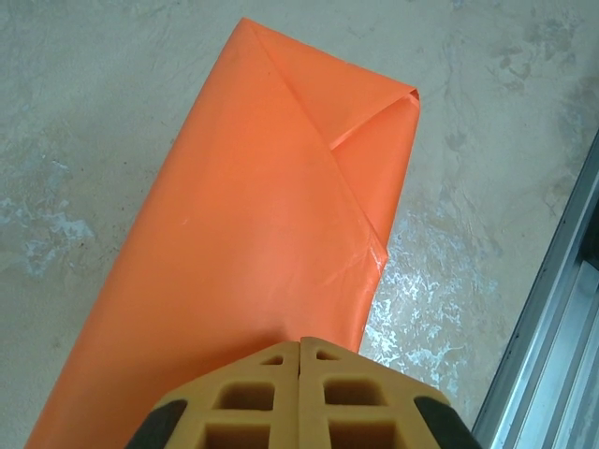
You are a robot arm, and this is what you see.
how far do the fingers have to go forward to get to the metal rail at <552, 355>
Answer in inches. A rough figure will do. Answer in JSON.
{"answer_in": 6}
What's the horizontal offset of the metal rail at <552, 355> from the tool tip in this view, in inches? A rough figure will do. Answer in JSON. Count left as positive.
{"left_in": -8}
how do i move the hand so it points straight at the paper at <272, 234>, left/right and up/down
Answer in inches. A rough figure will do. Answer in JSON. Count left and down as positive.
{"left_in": 0, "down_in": -1}
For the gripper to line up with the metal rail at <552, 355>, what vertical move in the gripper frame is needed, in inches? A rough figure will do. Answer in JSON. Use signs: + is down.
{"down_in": 6}
